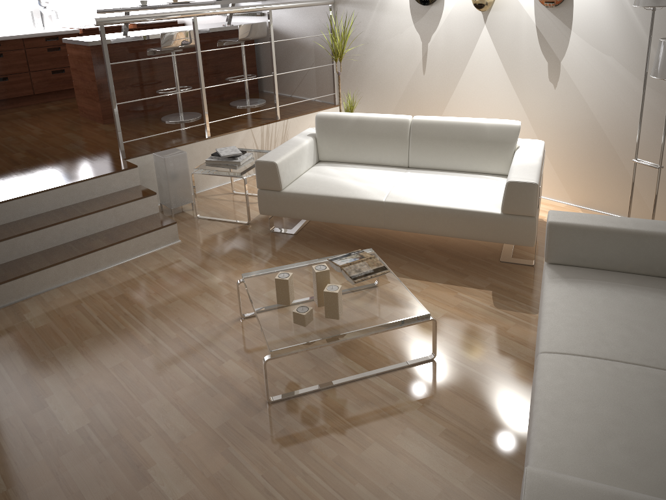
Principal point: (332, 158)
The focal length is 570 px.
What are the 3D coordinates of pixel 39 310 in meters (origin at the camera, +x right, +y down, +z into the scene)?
(-1.64, 0.85, 3.19)

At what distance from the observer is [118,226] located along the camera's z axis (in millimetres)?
3873

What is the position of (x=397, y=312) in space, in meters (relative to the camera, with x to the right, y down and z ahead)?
(0.29, 0.69, 2.56)

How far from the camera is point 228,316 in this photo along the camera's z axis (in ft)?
9.97

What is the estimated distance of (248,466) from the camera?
2092mm

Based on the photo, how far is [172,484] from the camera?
2032 millimetres

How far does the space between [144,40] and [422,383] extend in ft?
14.5

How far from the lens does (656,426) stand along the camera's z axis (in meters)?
1.66

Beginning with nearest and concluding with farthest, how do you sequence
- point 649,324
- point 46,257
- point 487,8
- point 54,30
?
point 649,324 < point 46,257 < point 487,8 < point 54,30

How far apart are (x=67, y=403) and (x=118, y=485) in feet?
1.88

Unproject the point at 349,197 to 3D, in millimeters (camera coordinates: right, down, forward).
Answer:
(104, 243, 3574)

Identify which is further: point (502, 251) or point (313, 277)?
point (502, 251)

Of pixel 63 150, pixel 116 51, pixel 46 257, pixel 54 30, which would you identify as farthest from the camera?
pixel 54 30

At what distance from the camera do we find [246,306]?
10.2 ft

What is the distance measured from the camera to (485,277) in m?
3.30

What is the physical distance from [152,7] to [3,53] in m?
2.12

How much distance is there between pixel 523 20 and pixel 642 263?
2.22m

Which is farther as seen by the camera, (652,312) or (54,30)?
(54,30)

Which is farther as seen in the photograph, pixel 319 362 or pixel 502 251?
pixel 502 251

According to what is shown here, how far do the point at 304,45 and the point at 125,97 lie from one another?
6.15 ft

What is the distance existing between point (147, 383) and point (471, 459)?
4.69ft

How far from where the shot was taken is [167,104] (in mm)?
5906

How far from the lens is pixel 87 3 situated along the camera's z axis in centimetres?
738
